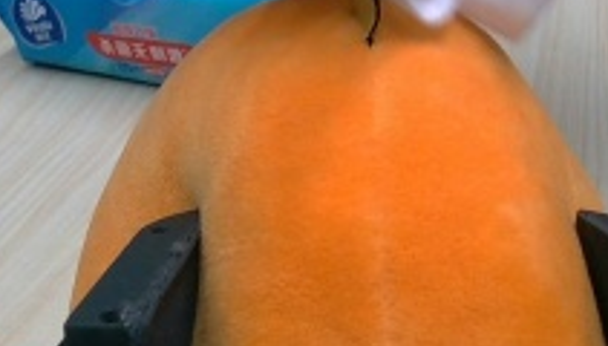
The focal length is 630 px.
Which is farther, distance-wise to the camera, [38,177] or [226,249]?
[38,177]

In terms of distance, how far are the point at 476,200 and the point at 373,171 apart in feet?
0.05

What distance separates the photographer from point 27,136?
0.984 ft

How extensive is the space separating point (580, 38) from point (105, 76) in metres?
0.24

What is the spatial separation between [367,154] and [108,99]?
0.26 meters

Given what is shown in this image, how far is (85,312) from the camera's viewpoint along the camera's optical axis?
69 mm

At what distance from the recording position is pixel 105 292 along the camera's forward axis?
73 millimetres

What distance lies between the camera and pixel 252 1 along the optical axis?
0.26 m

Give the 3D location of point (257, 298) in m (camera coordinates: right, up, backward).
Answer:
(-0.006, -0.016, -0.077)

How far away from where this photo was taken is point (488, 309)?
73 millimetres

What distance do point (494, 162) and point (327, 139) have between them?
0.02 metres

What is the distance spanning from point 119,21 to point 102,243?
204mm

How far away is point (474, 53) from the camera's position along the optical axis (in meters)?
0.10

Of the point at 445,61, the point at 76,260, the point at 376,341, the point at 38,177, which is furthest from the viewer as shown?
the point at 38,177

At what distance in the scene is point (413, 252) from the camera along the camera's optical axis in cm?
7.6

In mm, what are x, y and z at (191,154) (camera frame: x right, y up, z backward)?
(-18, 3, -100)

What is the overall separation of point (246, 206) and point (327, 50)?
0.094ft

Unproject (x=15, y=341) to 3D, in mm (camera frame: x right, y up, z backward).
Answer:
(-94, -55, -206)

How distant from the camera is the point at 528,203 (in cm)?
8.3

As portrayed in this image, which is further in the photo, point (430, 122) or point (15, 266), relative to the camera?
point (15, 266)

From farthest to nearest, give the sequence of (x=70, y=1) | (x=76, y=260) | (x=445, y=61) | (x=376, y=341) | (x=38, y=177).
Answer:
(x=70, y=1), (x=38, y=177), (x=76, y=260), (x=445, y=61), (x=376, y=341)

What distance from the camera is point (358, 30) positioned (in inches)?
3.89
